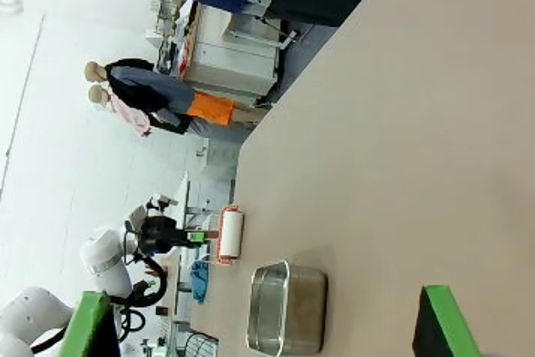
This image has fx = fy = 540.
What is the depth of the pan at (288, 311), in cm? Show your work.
Actual span ~ 11.5 cm
Edge pixels: (283, 356), (291, 264)
Span in pixels = sqrt((291 - 283)**2 + (356 - 264)**2) = 92 px
Depth = focal length * actual span / span in pixels = 540 * 11.5 / 92 = 67.5 cm
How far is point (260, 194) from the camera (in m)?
1.096
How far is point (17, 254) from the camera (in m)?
4.186
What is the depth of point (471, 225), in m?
0.416
